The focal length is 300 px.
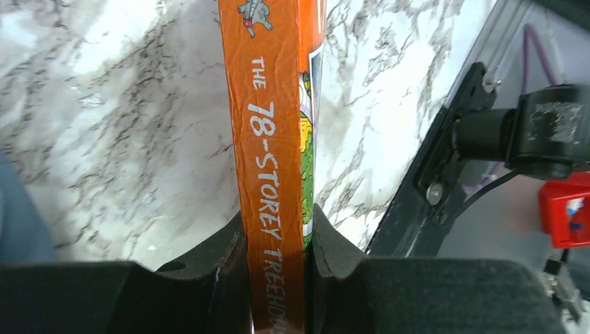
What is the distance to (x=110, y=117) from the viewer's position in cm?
18.6

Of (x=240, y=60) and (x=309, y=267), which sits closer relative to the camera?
(x=240, y=60)

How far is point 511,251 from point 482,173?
0.198 m

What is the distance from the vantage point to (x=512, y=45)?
45.4 cm

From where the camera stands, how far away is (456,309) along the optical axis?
1.22 inches

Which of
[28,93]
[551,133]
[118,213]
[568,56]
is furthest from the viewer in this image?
[568,56]

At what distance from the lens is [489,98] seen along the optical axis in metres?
0.421

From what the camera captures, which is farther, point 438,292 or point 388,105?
point 388,105

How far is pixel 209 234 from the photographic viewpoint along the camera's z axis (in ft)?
0.753

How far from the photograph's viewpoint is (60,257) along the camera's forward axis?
180mm

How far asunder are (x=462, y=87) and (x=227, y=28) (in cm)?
39.6

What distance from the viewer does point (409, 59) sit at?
33.1 centimetres

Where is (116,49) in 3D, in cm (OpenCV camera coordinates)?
(-11.1, -7.5, 18.3)

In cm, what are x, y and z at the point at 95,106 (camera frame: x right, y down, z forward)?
(-12.3, -3.9, 18.1)

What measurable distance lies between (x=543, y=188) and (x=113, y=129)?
69.7cm

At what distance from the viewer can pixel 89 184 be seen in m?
0.184

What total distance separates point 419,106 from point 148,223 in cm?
30.5
